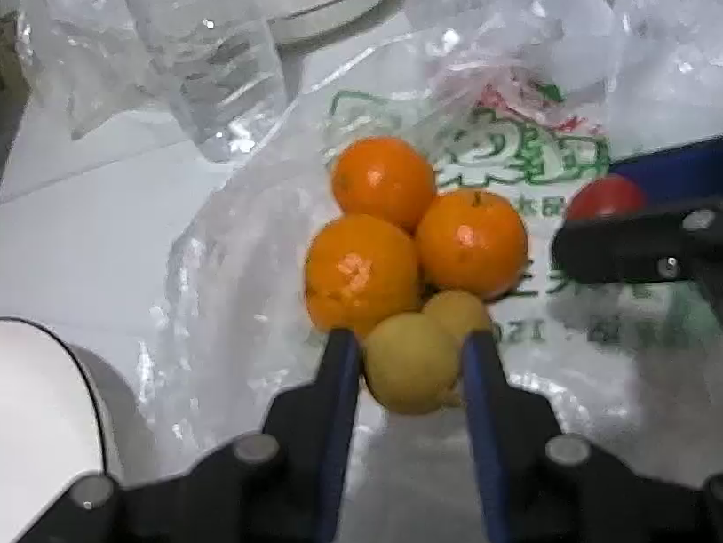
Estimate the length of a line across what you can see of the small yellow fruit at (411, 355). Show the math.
True span ≈ 2.4 cm
Opposite edges: (411, 313), (411, 414)
Apparent span = 414 − 313 = 101 px
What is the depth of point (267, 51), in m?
0.28
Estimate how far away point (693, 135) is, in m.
0.24
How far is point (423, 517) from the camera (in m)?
0.14
